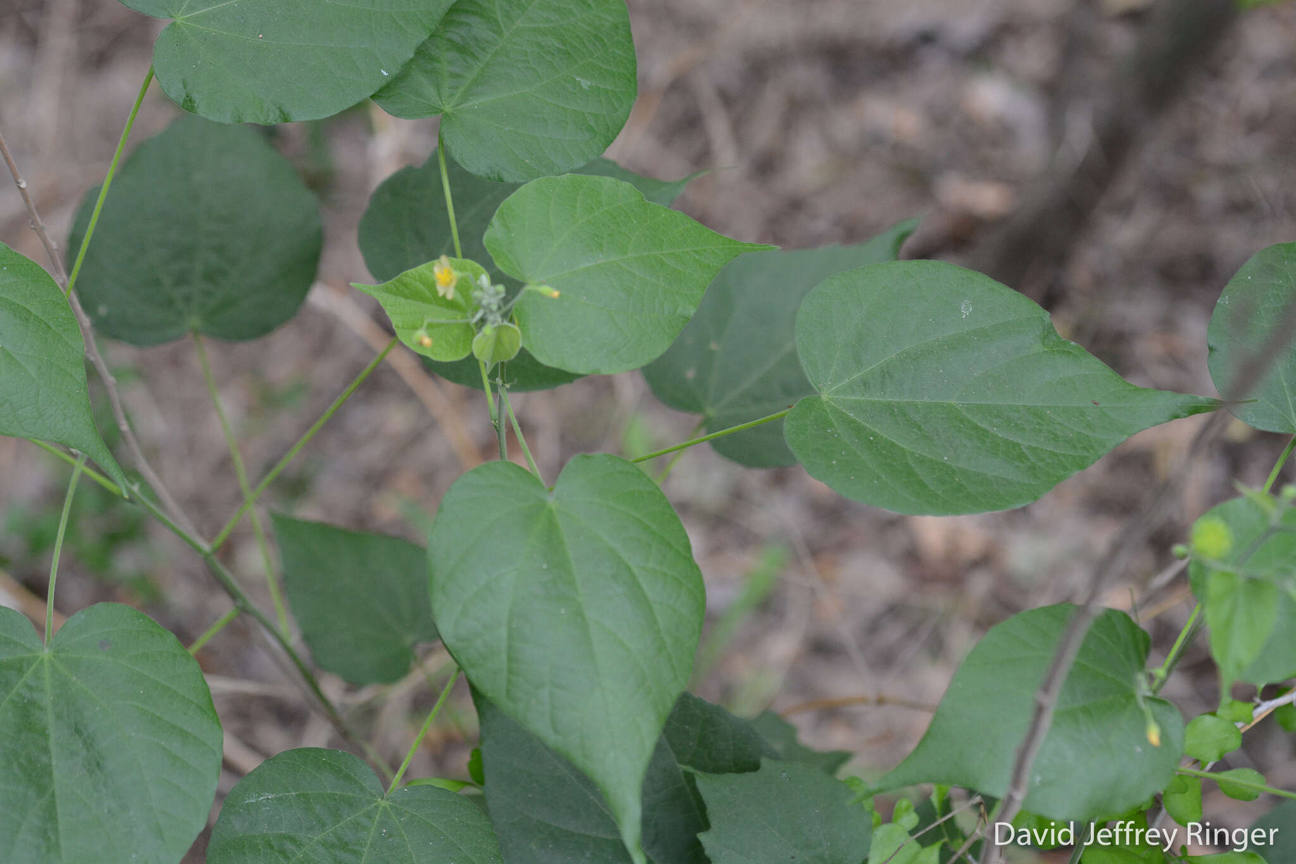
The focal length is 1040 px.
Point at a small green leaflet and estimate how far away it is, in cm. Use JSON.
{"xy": [952, 393], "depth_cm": 19.3}
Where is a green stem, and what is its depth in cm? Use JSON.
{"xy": [243, 483], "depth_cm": 26.5}
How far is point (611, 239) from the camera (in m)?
0.19
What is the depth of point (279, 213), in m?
0.27
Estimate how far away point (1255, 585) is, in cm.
16.0
